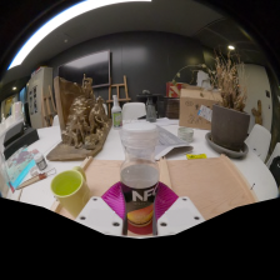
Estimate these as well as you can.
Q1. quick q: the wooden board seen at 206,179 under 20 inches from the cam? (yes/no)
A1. Yes

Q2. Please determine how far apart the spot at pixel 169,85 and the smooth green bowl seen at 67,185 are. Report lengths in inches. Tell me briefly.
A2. It's about 79.5 inches.

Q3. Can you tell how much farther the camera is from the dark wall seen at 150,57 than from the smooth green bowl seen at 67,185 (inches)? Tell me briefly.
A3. It's 65.5 inches deeper.

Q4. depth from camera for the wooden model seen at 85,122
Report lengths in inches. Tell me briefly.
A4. About 18.0 inches.

